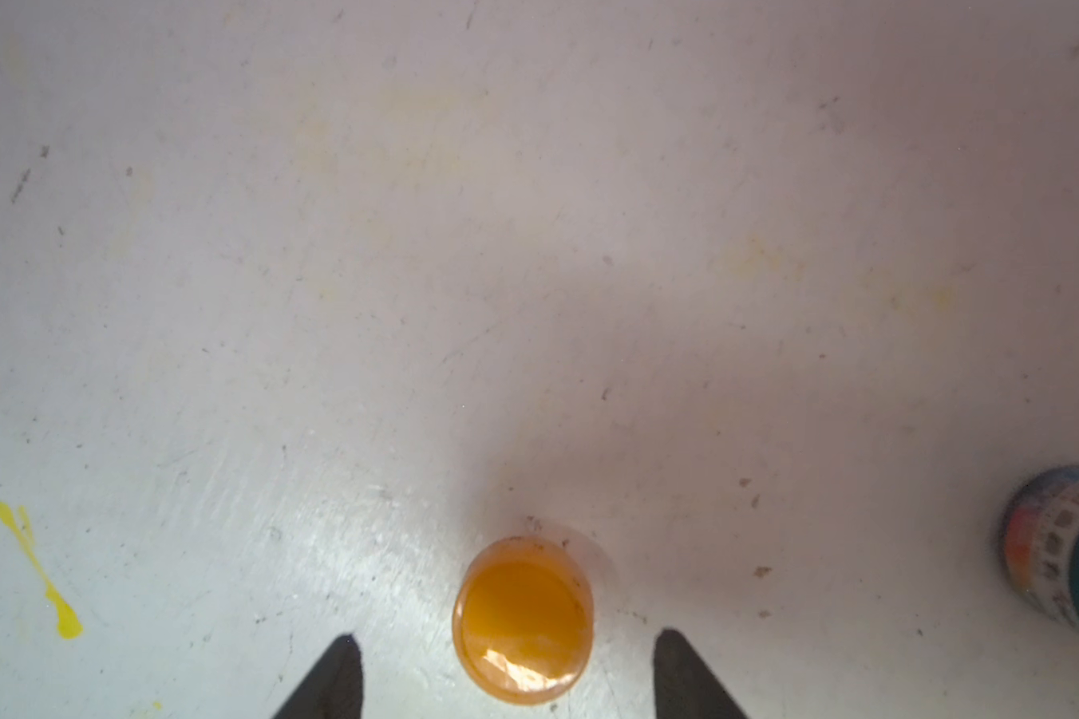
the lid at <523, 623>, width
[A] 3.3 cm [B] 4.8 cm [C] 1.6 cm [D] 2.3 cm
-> [A]
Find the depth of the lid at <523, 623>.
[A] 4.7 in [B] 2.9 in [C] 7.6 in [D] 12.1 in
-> [A]
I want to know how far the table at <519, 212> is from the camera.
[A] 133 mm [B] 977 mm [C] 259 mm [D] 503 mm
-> [A]
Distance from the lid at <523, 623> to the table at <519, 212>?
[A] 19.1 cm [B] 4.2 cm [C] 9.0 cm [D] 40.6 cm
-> [C]
